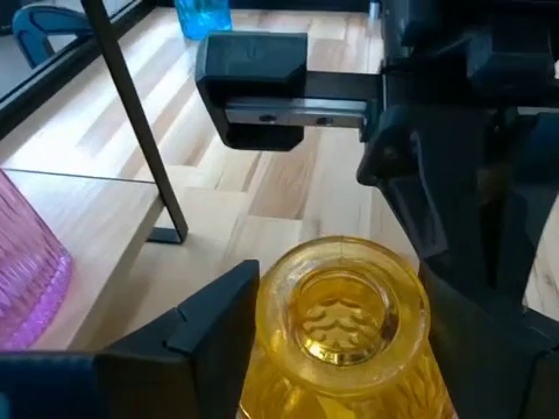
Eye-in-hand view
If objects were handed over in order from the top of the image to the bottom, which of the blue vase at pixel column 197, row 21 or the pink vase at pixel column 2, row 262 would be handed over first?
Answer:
The blue vase.
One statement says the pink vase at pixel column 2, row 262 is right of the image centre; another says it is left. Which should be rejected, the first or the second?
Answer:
The first.
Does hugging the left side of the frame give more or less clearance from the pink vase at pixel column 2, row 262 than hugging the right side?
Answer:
Less.
